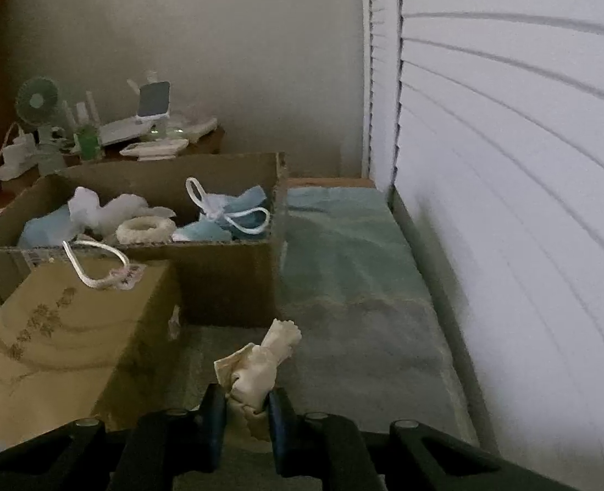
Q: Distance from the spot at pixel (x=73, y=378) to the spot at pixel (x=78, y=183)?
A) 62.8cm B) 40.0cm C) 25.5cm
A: C
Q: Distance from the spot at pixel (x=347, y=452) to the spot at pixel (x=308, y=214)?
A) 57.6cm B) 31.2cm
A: B
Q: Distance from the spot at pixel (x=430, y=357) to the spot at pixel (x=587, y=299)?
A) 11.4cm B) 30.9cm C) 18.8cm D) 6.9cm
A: A
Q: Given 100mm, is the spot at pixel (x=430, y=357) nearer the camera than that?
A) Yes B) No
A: B
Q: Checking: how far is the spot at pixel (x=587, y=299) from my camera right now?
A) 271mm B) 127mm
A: B
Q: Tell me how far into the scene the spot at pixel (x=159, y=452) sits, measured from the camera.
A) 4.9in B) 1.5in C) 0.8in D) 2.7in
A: D
